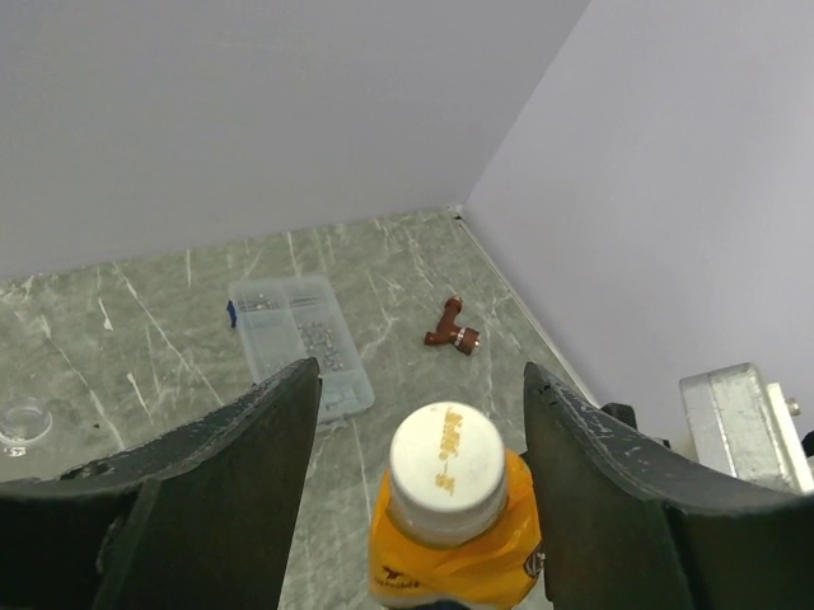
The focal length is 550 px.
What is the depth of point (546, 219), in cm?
94.8
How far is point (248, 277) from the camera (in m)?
0.761
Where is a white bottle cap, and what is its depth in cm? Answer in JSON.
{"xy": [447, 451], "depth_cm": 13.8}
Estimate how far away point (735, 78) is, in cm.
68.3
